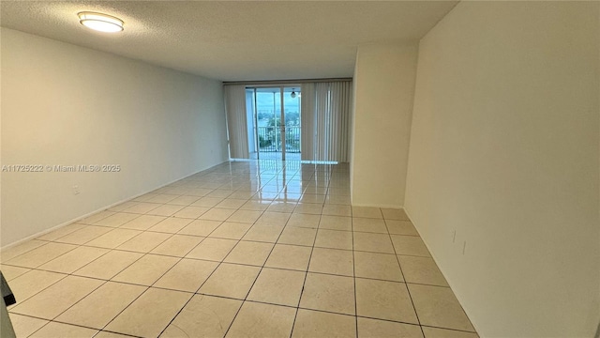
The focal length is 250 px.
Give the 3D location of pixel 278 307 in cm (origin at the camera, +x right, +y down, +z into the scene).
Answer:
(-15, 97, 174)

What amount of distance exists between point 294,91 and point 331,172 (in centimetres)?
272

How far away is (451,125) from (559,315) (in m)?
1.42

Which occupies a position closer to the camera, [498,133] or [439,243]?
[498,133]

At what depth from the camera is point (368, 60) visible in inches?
123

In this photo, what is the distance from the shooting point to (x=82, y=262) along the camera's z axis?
7.43 feet

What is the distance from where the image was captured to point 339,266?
2195 mm

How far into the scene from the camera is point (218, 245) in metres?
2.54

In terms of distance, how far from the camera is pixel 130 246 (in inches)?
100

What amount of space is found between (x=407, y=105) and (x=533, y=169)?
225 centimetres

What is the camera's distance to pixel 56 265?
2.22m

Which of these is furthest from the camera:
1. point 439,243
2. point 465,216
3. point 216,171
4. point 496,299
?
point 216,171

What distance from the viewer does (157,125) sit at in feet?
14.7

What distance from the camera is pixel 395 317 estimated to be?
1.64m

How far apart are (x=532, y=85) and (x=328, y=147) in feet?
18.4

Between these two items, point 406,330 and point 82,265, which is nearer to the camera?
point 406,330

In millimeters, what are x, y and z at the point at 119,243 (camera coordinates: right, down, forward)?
(-1894, 782, 2598)

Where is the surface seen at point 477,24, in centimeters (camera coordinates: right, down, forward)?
(117, -94, 162)

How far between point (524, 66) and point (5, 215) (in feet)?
14.2

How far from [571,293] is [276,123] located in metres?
6.93

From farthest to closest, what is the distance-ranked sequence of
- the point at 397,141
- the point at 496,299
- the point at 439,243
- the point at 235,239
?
the point at 397,141 > the point at 235,239 > the point at 439,243 > the point at 496,299

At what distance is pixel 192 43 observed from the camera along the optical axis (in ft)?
9.98
